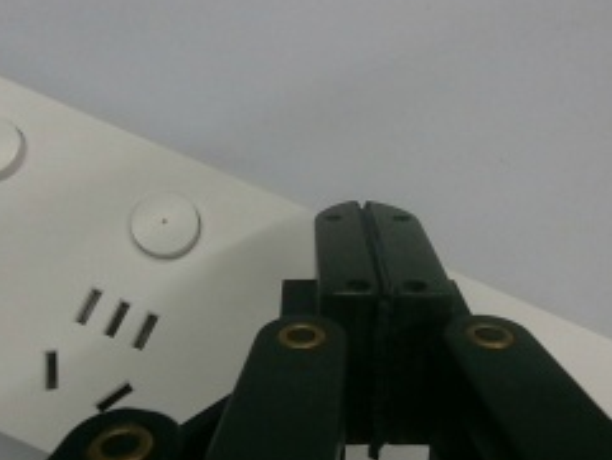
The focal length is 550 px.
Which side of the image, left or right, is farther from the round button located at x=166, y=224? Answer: Right.
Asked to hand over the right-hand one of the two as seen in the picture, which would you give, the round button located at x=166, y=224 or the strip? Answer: The round button.
